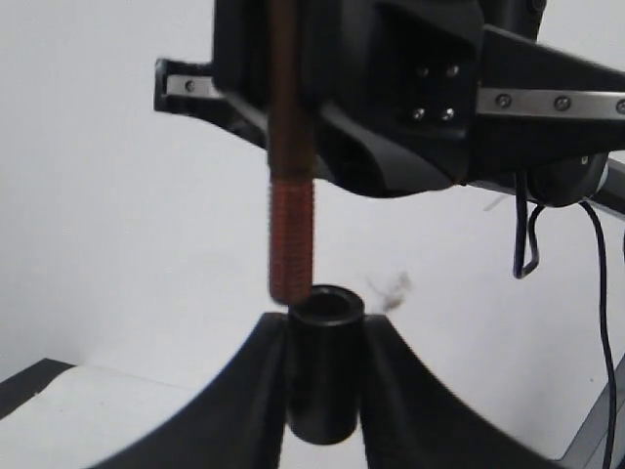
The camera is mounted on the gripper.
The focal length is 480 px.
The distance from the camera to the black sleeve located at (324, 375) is 10.3 cm.
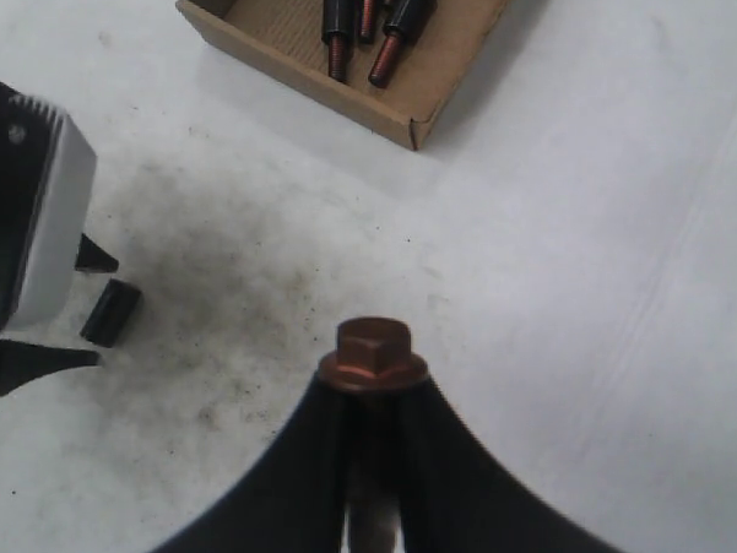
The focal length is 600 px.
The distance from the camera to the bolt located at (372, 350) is 10.1 cm.
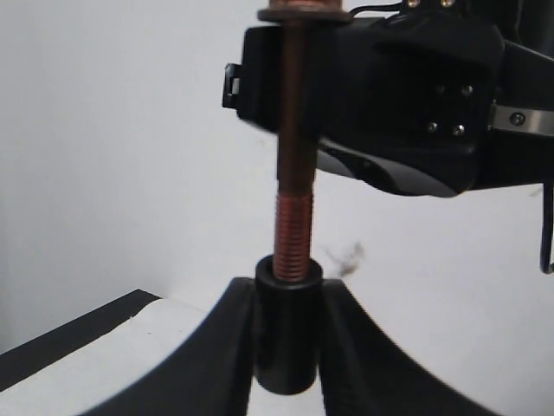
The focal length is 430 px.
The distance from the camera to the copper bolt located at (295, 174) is 9.9 cm.
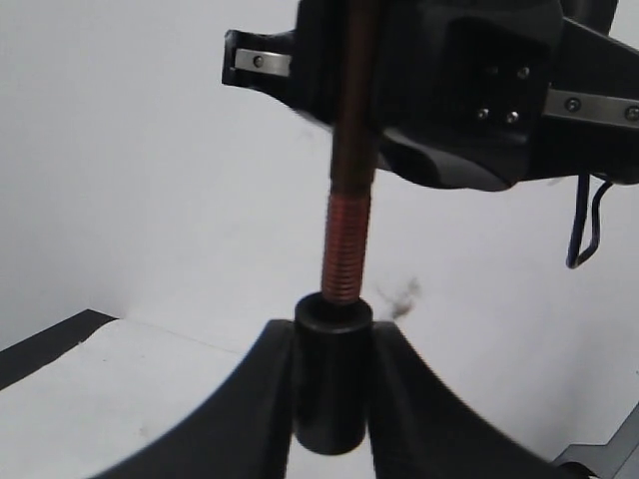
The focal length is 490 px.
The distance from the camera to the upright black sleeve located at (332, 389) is 10.4 cm.
